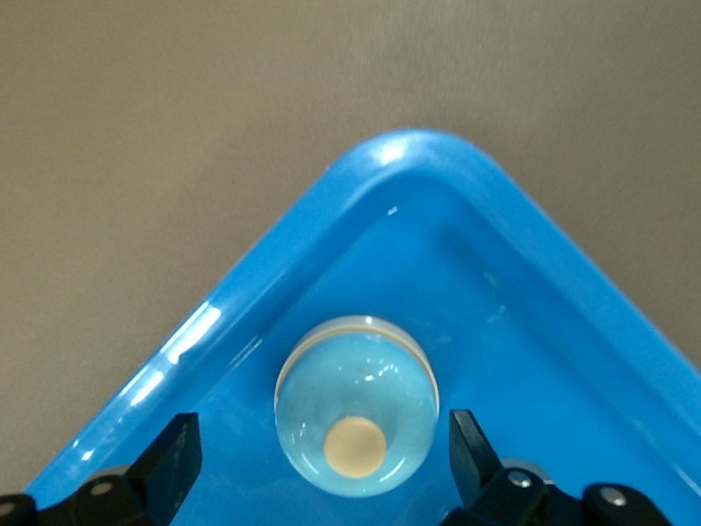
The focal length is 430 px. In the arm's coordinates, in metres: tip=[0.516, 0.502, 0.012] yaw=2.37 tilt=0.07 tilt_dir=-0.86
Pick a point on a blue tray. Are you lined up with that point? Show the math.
Blue tray: pixel (414, 235)
Spot straight below the gripper: (325, 419)
Error right in the image: about 0.035 m
Error up in the image: about 0.070 m
Image right, in the arm's axes = (cos(yaw), sin(yaw)) = (cos(2.37), sin(2.37)) = (-0.717, 0.697)
Image up, in the arm's axes = (-sin(yaw), cos(yaw)) = (-0.697, -0.717)
Move = error right * image right + error up * image up = 0.035 * (-0.717, 0.697) + 0.070 * (-0.697, -0.717) = (-0.074, -0.026) m
Goal = tip + move = (0.516, 0.502) + (-0.074, -0.026) = (0.442, 0.476) m
Distance to move = sqrt((-0.074)^2 + (-0.026)^2) = 0.078 m
Lined up (within 0.02 m)? 0.078 >= 0.02, so no
